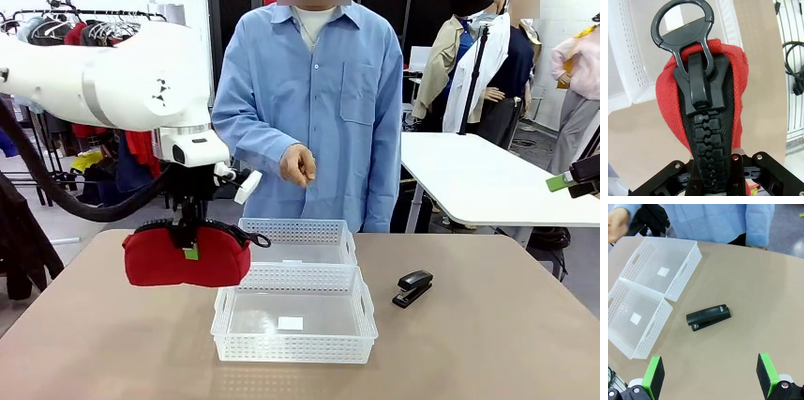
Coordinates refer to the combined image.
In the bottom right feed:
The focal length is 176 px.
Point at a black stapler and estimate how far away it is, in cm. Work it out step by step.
Location: (708, 317)
Edge pixels: (688, 324), (728, 308)
Apparent size = sqrt((728 - 688)^2 + (324 - 308)^2) = 43 px
Actual size: about 11.5 cm
Depth = focal length * actual size / apparent size = 176 * 11.5 / 43 = 47.1 cm
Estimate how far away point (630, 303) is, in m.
0.66
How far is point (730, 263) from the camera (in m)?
0.56
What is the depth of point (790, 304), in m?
0.44
